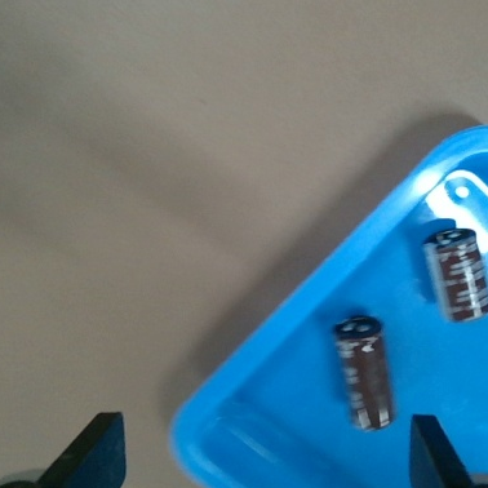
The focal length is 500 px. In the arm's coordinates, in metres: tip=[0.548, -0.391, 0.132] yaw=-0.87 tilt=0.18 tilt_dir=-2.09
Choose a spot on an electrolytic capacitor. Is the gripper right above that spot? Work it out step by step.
Electrolytic capacitor: pixel (359, 337)
Spot straight below the gripper: (266, 323)
Gap right in the picture: about 0.052 m
Gap up in the picture: about -0.013 m
Picture right, in the arm's axes = (cos(yaw), sin(yaw)) = (cos(-0.87), sin(-0.87)) = (0.645, -0.764)
Picture up, in the arm's axes = (-sin(yaw), cos(yaw)) = (0.764, 0.645)
Move = gap right * picture right + gap up * picture up = 0.052 * (0.645, -0.764) + (-0.013) * (0.764, 0.645) = (0.024, -0.048) m
New position = tip + move = (0.548, -0.391) + (0.024, -0.048) = (0.572, -0.439) m
Distance to move = sqrt(0.024^2 + (-0.048)^2) = 0.054 m
Lined up (within 0.02 m)? 0.054 >= 0.02, so no
